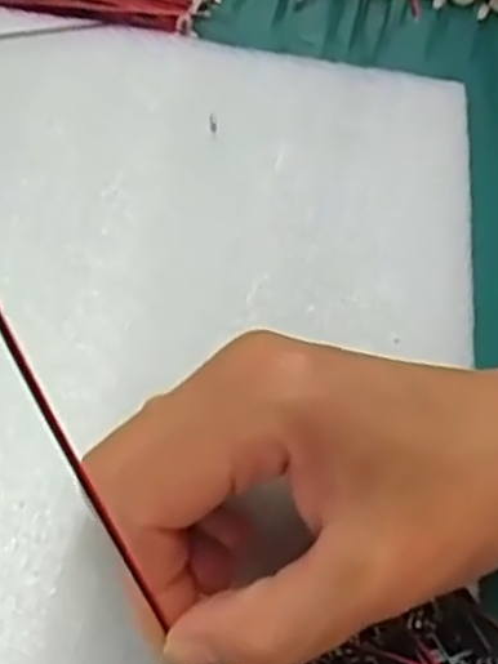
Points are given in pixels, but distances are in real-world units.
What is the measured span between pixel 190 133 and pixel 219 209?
0.122ft

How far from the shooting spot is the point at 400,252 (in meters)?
0.300

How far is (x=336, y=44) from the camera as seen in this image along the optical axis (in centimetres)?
38.3

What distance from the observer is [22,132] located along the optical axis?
1.013 ft

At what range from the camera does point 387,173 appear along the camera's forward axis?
318mm

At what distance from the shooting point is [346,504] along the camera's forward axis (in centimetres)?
18.1

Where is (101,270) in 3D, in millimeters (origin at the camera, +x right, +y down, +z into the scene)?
(-42, -18, 275)

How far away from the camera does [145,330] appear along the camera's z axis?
10.38 inches

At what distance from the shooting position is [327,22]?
1.281 ft

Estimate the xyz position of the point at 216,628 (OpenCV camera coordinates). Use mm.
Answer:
(-6, 58, 182)

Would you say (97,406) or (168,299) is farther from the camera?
(168,299)

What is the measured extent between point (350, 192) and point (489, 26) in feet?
0.414

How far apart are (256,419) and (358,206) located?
0.144m

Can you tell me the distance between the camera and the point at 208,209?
0.297 metres

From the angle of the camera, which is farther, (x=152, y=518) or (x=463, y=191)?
(x=463, y=191)

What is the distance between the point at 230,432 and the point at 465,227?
6.27 inches

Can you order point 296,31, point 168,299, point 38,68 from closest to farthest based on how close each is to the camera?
point 168,299
point 38,68
point 296,31

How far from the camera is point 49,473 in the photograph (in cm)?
22.9

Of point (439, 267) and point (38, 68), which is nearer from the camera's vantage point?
point (439, 267)

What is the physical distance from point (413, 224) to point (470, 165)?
0.039m

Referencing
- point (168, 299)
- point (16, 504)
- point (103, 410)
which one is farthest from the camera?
point (168, 299)

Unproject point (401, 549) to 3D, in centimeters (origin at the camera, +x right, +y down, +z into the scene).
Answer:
(2.9, 4.1, 17.9)

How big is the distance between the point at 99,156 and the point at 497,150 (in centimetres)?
13.8
